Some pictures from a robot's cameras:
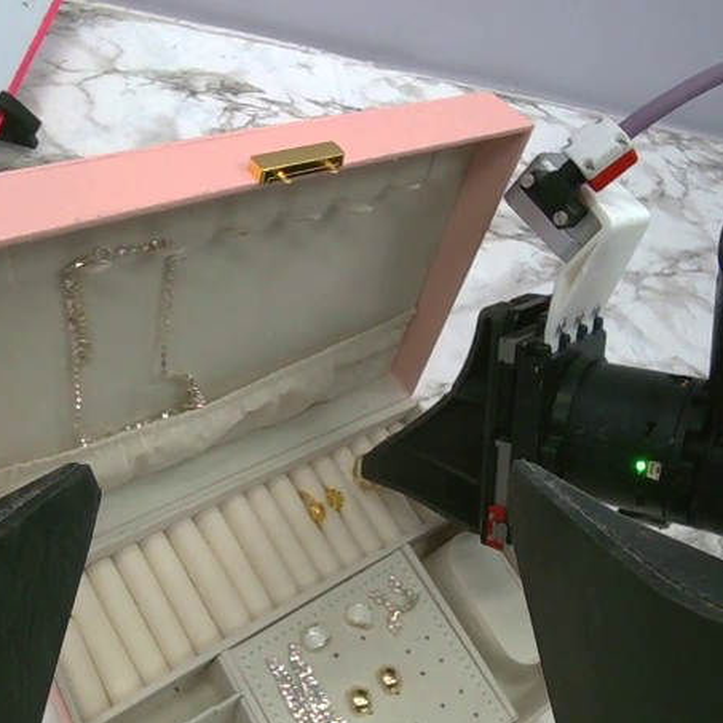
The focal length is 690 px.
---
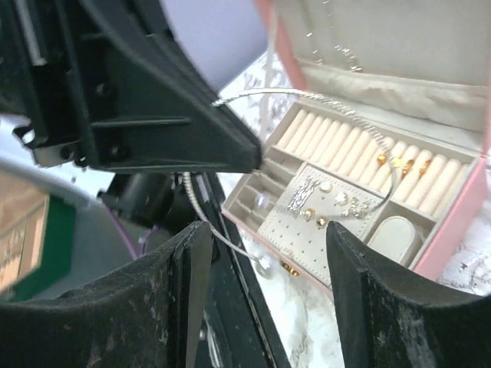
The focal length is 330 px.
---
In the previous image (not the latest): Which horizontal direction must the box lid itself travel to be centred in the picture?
right
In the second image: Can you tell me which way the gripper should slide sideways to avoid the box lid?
left
